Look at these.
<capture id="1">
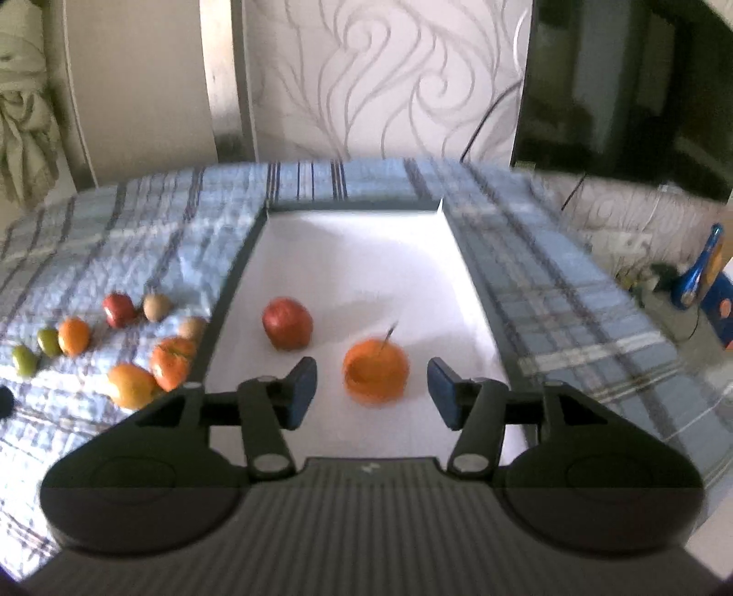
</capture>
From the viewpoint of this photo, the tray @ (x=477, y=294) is 224mm away.
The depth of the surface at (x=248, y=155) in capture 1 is 515mm.
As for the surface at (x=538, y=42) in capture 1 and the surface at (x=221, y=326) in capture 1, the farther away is the surface at (x=538, y=42) in capture 1.
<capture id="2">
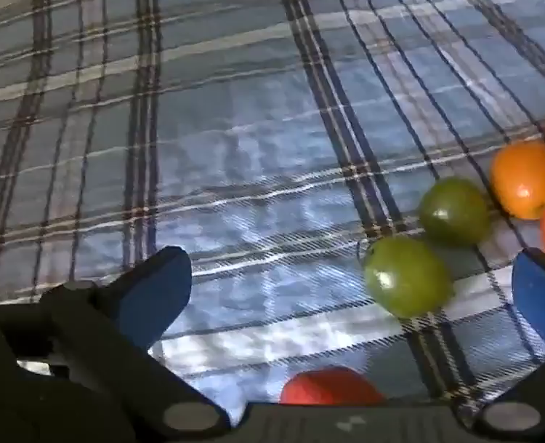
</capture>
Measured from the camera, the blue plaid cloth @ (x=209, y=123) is 282mm away.
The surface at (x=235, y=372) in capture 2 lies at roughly 190mm from the camera.
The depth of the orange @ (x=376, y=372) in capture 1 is 177mm.
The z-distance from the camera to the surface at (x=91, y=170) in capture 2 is 270mm.
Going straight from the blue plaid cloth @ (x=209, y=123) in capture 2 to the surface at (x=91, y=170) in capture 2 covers 67mm.
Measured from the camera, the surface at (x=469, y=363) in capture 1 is 215mm away.
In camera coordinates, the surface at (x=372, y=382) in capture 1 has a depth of 176mm.
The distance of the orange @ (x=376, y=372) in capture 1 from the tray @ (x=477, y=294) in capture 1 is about 93mm.
